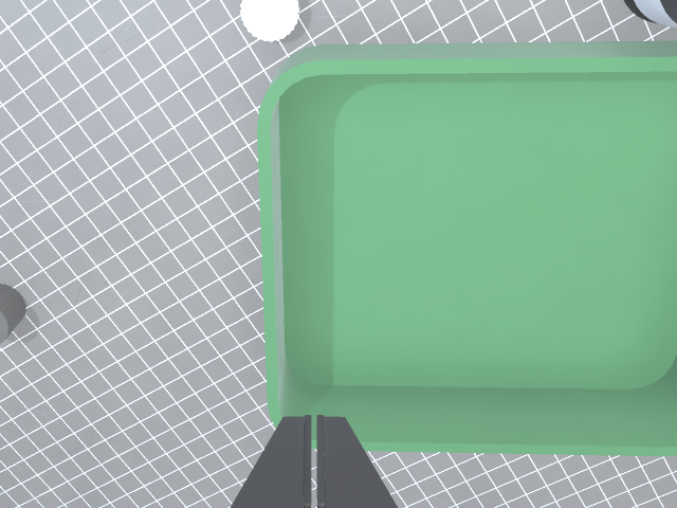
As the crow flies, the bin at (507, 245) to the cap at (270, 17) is 8 inches.
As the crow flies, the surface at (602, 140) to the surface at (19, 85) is 13 inches.
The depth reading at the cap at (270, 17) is 15 inches.
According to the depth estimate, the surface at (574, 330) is 18 inches from the camera.
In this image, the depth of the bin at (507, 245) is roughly 17 inches.
